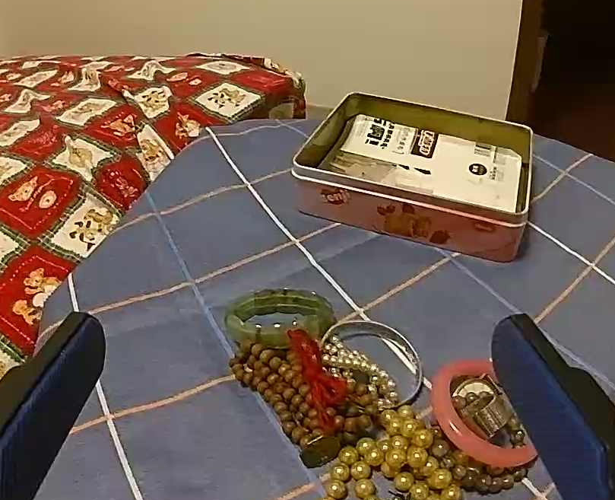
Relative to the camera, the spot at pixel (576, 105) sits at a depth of 1923 mm.
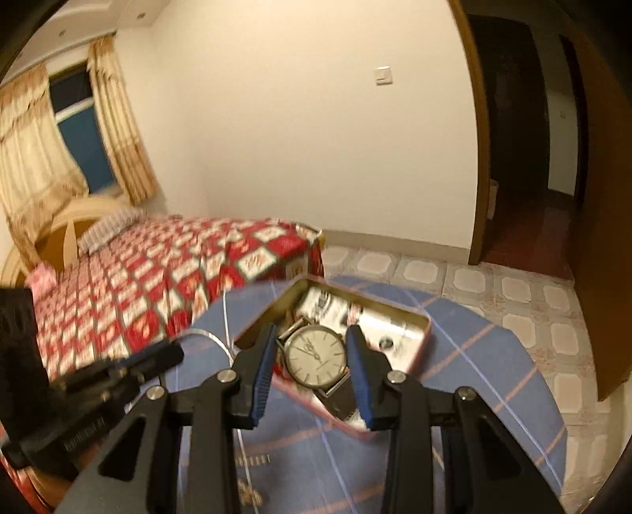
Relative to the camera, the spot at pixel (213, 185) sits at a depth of 2071 mm.
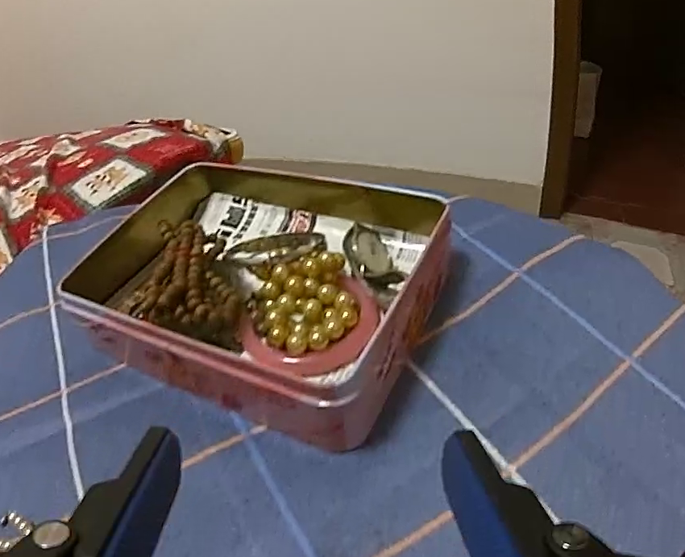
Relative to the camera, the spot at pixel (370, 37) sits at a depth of 1263 mm.
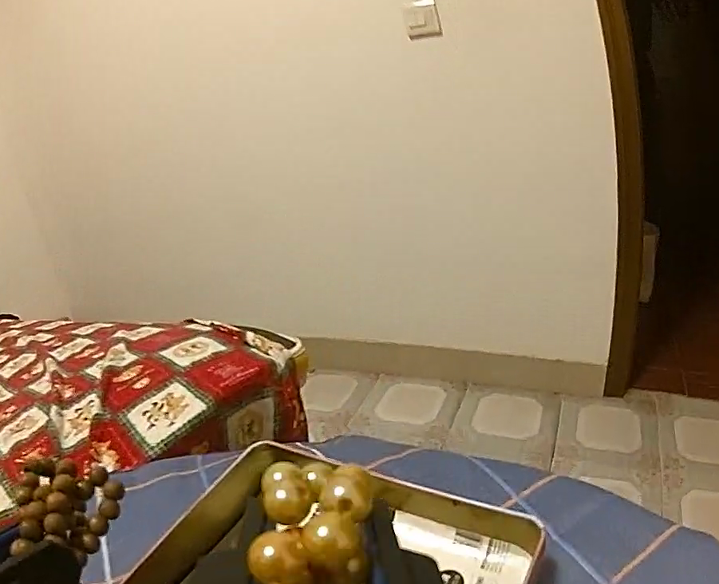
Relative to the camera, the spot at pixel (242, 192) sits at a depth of 1532 mm.
